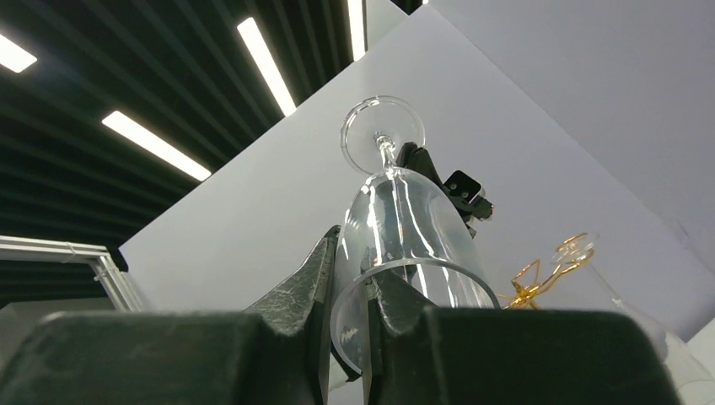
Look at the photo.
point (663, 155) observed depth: 0.67 m
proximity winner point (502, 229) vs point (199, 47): Point (502, 229)
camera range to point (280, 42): 2.50 m
